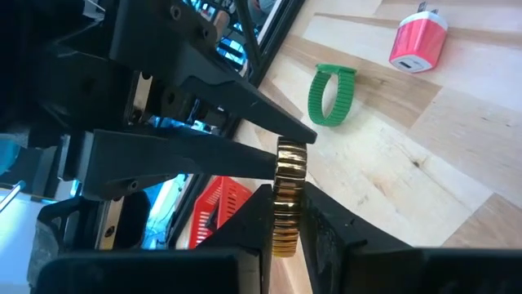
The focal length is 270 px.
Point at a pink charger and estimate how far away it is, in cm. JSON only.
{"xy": [422, 28], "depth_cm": 19.4}
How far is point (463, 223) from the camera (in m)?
0.153
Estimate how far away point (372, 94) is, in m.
0.255
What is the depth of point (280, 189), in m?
0.097
